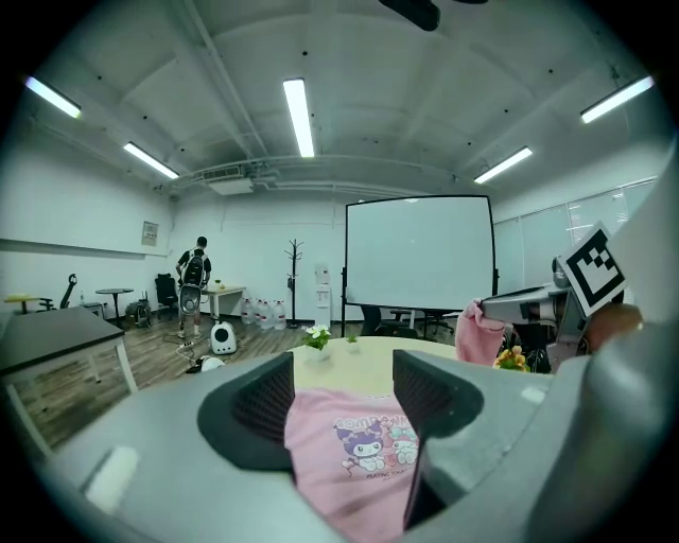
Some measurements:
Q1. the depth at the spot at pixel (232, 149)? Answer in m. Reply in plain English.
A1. The photo places the spot at pixel (232, 149) at a depth of 2.28 m.

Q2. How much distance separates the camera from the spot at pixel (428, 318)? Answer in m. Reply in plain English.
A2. The depth of the spot at pixel (428, 318) is 3.01 m.

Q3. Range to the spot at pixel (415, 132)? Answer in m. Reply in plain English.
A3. The camera sees the spot at pixel (415, 132) at a depth of 2.15 m.

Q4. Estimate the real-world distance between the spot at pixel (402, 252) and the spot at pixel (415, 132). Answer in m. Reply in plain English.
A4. The spot at pixel (402, 252) and the spot at pixel (415, 132) are 2.70 m apart.

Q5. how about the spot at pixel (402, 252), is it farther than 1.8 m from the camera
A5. nope

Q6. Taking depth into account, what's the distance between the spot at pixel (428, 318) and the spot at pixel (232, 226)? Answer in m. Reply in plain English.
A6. Measured in 3D, the distance from the spot at pixel (428, 318) to the spot at pixel (232, 226) is 4.71 m.

